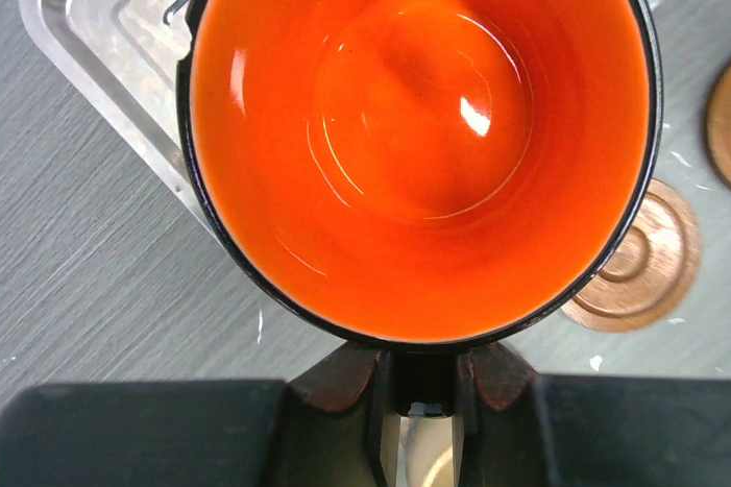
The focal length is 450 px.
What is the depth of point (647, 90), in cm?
8.4
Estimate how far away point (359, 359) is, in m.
0.092
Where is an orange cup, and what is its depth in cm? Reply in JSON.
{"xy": [420, 135], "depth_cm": 13.5}
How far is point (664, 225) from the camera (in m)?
0.303
